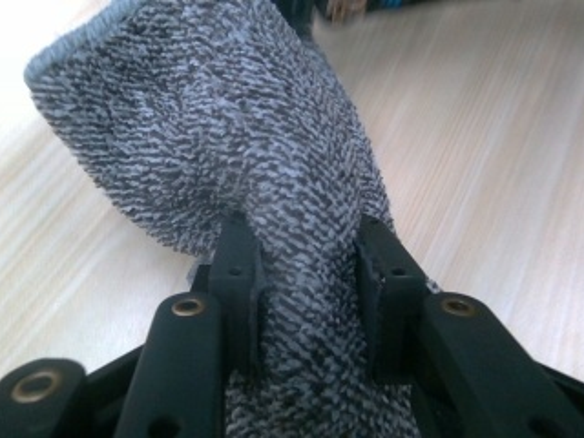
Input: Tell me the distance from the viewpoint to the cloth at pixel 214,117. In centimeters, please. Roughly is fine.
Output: Roughly 10 centimeters
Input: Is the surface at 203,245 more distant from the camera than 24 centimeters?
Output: No
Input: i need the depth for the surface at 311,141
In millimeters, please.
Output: Roughly 101 millimeters
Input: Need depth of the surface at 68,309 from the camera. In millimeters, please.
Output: Roughly 147 millimeters
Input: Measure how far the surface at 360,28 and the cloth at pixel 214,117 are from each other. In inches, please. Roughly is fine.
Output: Roughly 6 inches
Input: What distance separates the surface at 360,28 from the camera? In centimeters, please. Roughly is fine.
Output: Roughly 21 centimeters
